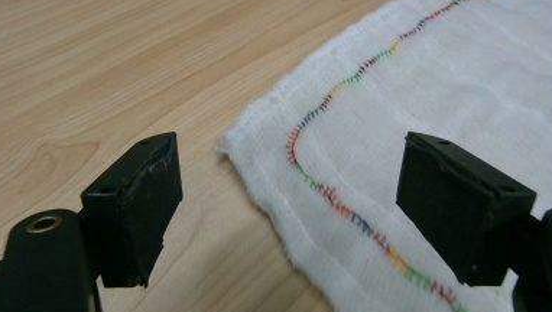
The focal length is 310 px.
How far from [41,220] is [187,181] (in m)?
0.073

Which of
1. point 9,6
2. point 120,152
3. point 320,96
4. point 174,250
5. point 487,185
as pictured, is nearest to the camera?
point 487,185

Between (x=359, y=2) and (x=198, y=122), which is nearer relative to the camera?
(x=198, y=122)

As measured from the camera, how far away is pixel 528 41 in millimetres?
197

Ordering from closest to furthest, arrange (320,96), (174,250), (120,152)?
1. (174,250)
2. (120,152)
3. (320,96)

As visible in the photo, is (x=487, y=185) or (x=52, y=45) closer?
(x=487, y=185)

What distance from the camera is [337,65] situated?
179 millimetres

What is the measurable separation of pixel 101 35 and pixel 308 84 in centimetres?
12.6

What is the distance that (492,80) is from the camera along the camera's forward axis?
179 mm

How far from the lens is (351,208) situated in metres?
0.135

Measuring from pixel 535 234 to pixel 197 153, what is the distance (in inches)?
4.80

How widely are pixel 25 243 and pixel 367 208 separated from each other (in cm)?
11.7

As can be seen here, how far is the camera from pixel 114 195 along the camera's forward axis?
0.066m

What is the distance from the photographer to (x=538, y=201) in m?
0.141

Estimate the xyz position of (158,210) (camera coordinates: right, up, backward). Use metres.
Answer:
(-0.032, -0.015, -0.083)

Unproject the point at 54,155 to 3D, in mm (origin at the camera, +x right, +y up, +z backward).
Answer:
(-103, 0, -141)

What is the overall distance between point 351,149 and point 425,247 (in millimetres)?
53

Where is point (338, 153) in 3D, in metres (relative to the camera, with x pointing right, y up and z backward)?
(0.030, 0.001, -0.149)

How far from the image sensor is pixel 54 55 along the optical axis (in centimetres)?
17.3

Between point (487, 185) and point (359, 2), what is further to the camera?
point (359, 2)

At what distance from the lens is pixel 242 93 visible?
0.165 meters

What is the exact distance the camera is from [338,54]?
183 millimetres

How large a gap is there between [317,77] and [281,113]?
1.28 inches
